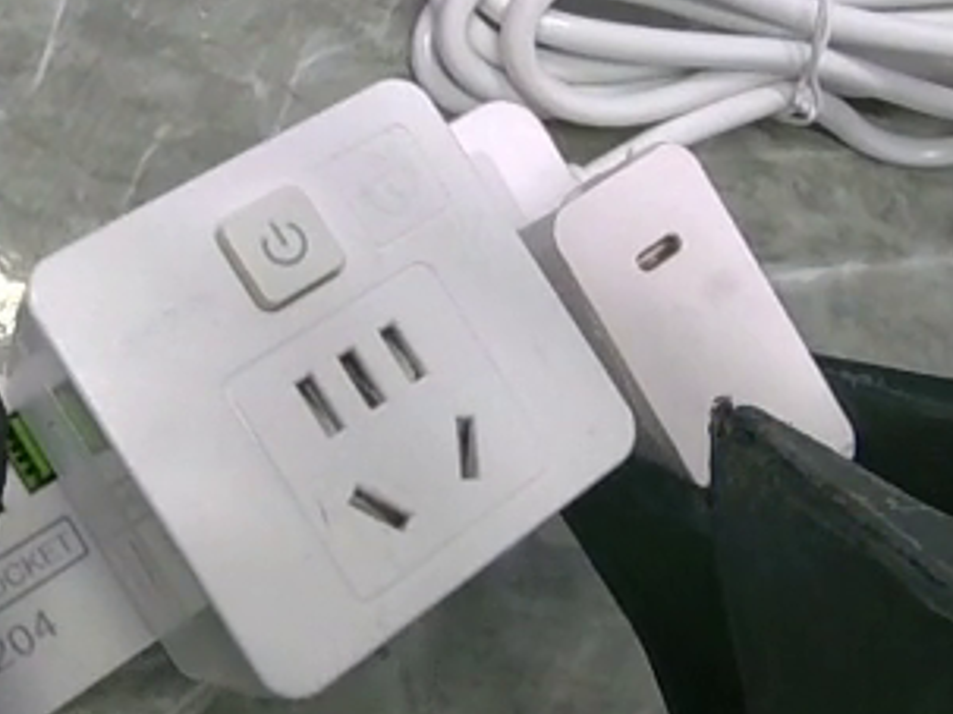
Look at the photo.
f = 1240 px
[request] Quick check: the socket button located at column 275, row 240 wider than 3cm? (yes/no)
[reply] No
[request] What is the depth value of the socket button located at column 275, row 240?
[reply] 15cm
